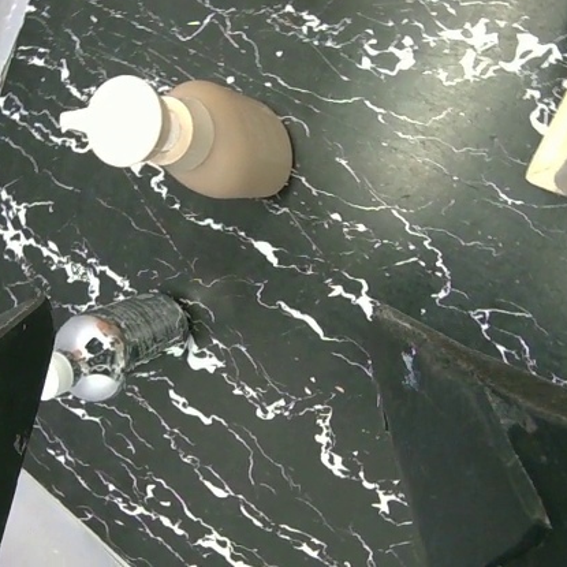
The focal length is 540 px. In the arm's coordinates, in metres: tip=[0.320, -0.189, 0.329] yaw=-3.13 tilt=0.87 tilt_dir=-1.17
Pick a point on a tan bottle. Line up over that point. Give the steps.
Tan bottle: at (222, 142)
Spot straight below the gripper: (371, 236)
Offset right in the image ≈ -0.075 m
Offset up in the image ≈ 0.065 m
Image right, in the arm's axes = (cos(yaw), sin(yaw)) = (cos(-3.13), sin(-3.13)) = (-1.000, -0.012)
Image up, in the arm's axes = (-sin(yaw), cos(yaw)) = (0.012, -1.000)
Move = offset right · image right + offset up · image up = -0.075 · (-1.000, -0.012) + 0.065 · (0.012, -1.000) = (0.076, -0.064) m
New position = tip + move = (0.320, -0.189) + (0.076, -0.064) = (0.396, -0.253) m
Distance to move = √(0.076² + (-0.064)²) = 0.099 m
Already lined up (within 0.02 m)? 0.099 ≥ 0.02, so no
